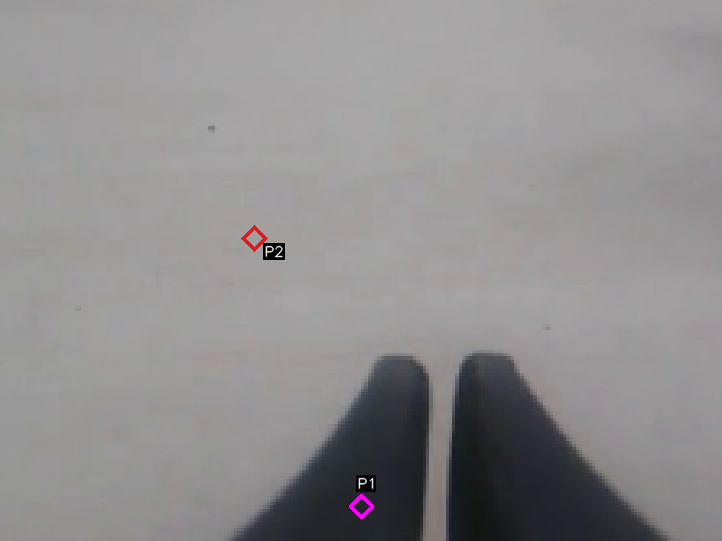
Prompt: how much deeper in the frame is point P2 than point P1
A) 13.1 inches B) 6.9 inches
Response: A

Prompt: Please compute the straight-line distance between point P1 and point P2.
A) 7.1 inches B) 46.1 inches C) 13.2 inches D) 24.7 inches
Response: C

